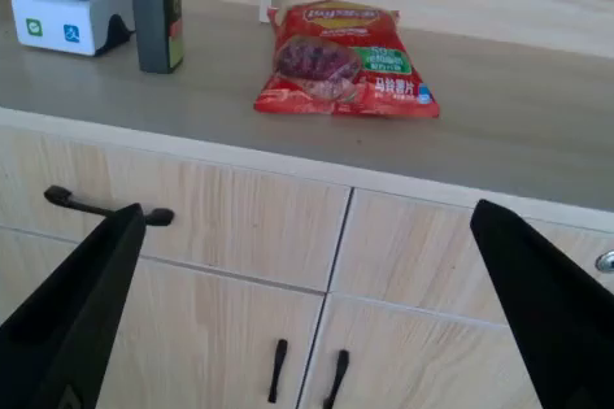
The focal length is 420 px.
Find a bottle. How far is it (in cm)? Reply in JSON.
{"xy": [159, 24], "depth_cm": 41.7}
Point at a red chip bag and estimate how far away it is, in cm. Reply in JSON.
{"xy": [347, 73], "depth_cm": 37.8}
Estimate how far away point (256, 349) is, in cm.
54.1
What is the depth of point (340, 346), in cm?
51.1
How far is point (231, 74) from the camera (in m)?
0.458
